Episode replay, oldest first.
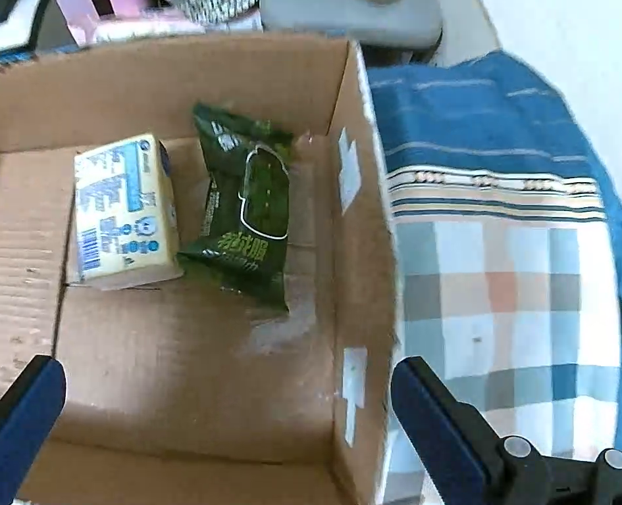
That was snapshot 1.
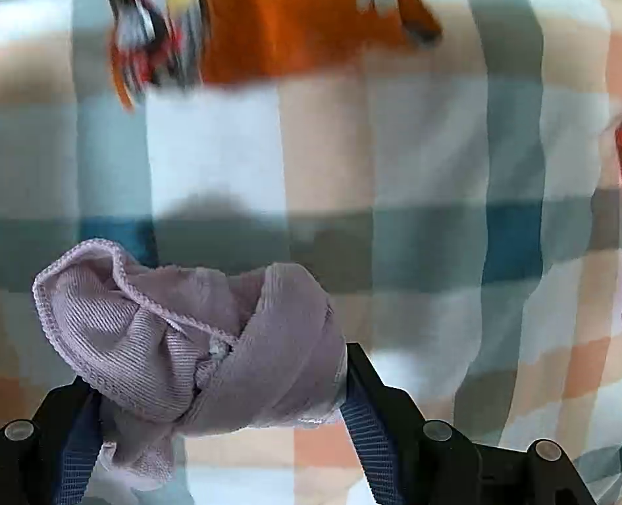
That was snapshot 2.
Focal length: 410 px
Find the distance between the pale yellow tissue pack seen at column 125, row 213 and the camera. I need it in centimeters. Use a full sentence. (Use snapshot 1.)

The range from the camera to the pale yellow tissue pack seen at column 125, row 213 is 22.6 centimeters.

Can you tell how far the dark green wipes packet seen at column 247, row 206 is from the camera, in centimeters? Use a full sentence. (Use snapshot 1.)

The dark green wipes packet seen at column 247, row 206 has a depth from the camera of 22.0 centimeters.

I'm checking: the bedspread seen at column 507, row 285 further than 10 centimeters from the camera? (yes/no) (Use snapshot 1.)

Yes

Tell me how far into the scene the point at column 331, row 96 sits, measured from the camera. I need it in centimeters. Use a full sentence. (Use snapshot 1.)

From where the picture was taken, the point at column 331, row 96 is about 25.6 centimeters away.

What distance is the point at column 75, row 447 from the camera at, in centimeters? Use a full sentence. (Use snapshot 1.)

Seen from the camera, the point at column 75, row 447 lies at a depth of 21.6 centimeters.

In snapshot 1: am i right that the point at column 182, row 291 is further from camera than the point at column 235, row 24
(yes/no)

No

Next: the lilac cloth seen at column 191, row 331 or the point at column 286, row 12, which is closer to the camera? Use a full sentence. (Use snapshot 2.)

Of the lilac cloth seen at column 191, row 331 and the point at column 286, row 12, the shallower in depth is the lilac cloth seen at column 191, row 331.

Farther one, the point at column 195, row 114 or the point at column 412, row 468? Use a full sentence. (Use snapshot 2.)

As for the point at column 195, row 114 and the point at column 412, row 468, the farther away is the point at column 195, row 114.

